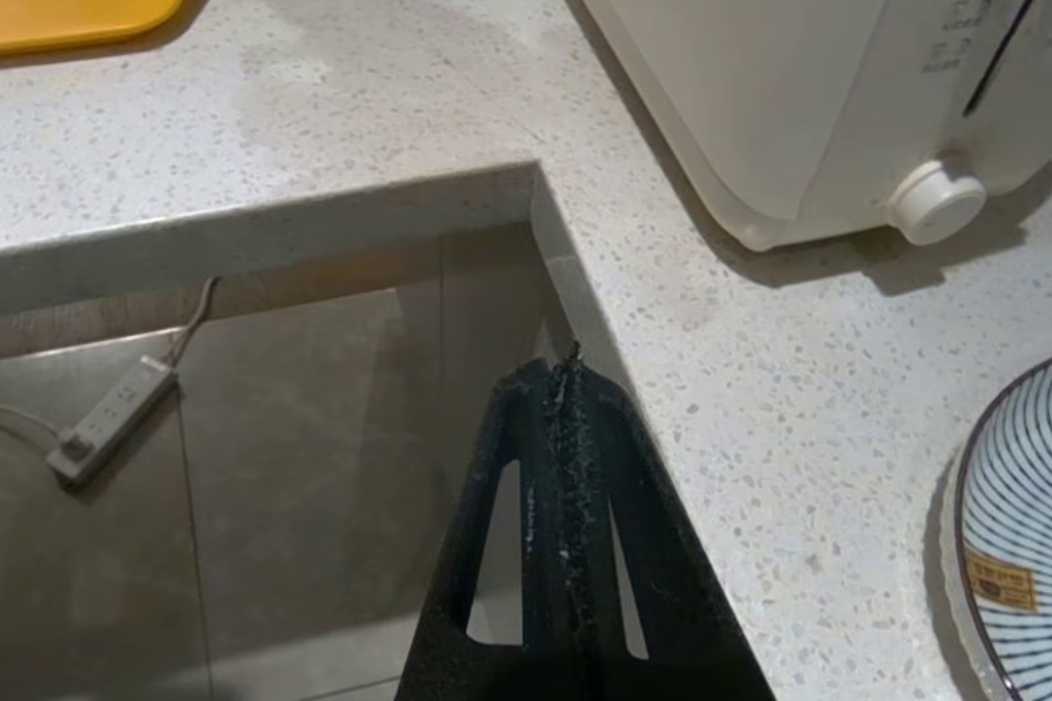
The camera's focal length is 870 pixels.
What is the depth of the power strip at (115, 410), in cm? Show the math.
Actual size ≈ 22.2 cm
Opposite edges: (57, 478), (159, 360)
Size in pixels = √((159 − 57)² + (478 − 360)²) = 156 px
Distance = focal length × actual size / size in pixels = 870 × 22.2 / 156 = 123.8 cm
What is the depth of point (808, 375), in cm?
31.9
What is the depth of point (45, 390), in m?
1.30
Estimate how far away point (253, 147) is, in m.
0.36
